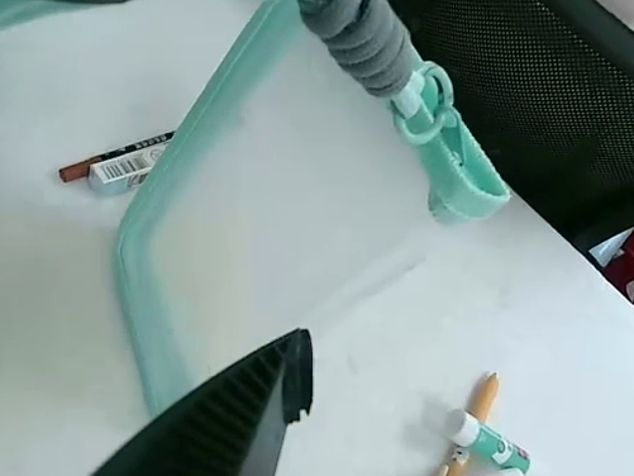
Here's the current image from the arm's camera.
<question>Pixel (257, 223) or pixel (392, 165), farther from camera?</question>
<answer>Pixel (392, 165)</answer>
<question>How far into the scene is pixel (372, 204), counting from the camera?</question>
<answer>~44.3 centimetres</answer>
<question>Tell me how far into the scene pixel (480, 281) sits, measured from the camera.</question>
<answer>~44.9 centimetres</answer>
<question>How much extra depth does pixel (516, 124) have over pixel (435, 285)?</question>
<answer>~13.6 centimetres</answer>
